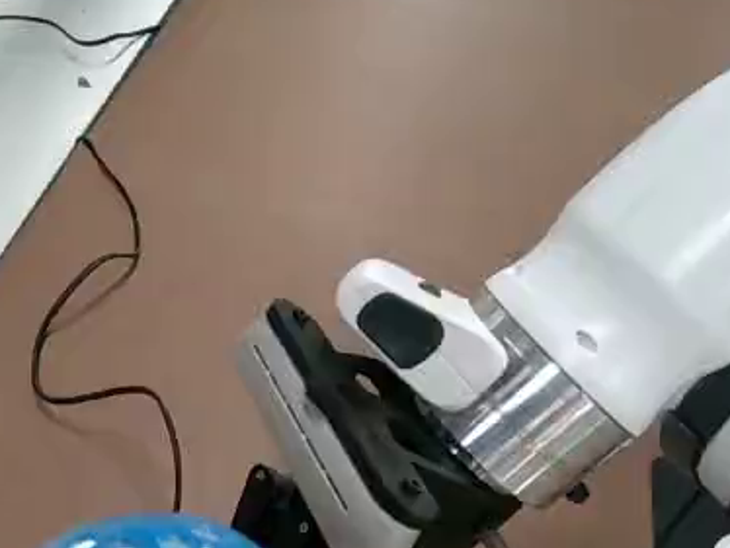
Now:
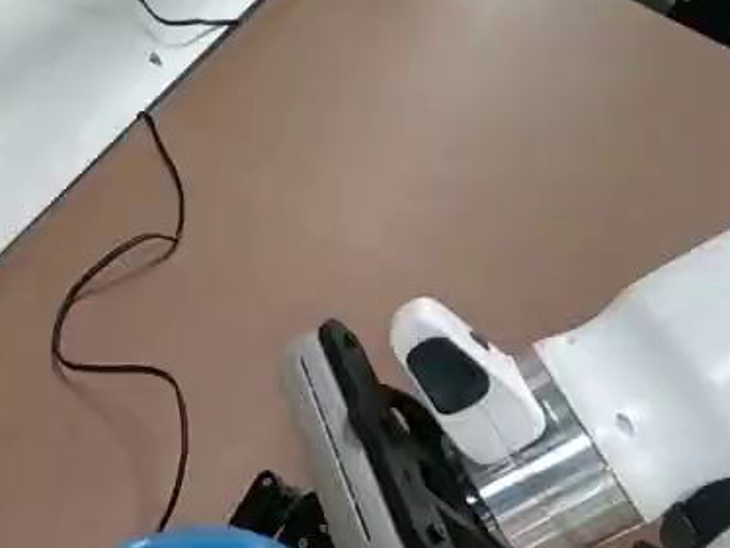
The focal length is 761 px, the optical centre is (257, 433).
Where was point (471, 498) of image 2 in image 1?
[454, 449]
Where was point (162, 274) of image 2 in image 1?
[129, 292]
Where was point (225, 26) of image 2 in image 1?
[147, 34]
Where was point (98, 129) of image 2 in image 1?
[39, 164]
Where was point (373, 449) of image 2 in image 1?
[336, 418]
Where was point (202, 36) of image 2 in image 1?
[125, 49]
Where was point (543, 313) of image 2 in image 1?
[517, 248]
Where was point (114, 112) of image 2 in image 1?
[52, 142]
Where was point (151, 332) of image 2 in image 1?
[127, 351]
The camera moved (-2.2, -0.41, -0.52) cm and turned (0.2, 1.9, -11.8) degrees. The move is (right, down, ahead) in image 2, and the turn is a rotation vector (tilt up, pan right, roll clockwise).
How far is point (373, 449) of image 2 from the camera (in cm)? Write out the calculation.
In image 1: (336, 418)
Lens distortion: small
Without the rotation = (336, 418) rotated by (-0.2, -1.9, 11.8) degrees = (312, 435)
Shift in x = 312 - 373 = -61 px
Pixels from centre = 312 - 257 = 55 px
Depth = (focal length * move right - pixels from centre * move ahead) / shift = (761 * (-2.2) - 55 * (-0.52)) / (-61) = (-1674.2 - (-28.6)) / (-61) = -1645.6 / (-61) = 27.0 cm
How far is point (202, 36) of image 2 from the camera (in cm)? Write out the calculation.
In image 1: (125, 49)
Lens distortion: small
Without the rotation = (125, 49) rotated by (-0.2, -1.9, 11.8) degrees = (181, 29)
Shift in x = 181 - 202 = -21 px
Pixels from centre = 181 - 257 = -76 px
Depth = (focal length * move right - pixels from centre * move ahead) / shift = (761 * (-2.2) - (-76) * (-0.52)) / (-21) = (-1674.2 - 39.52) / (-21) = -1713.72 / (-21) = 81.6 cm
